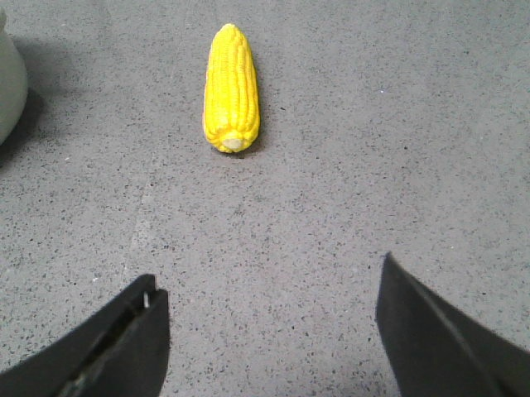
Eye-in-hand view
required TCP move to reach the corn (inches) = left by 1.3; up by 0.2; forward by 10.2
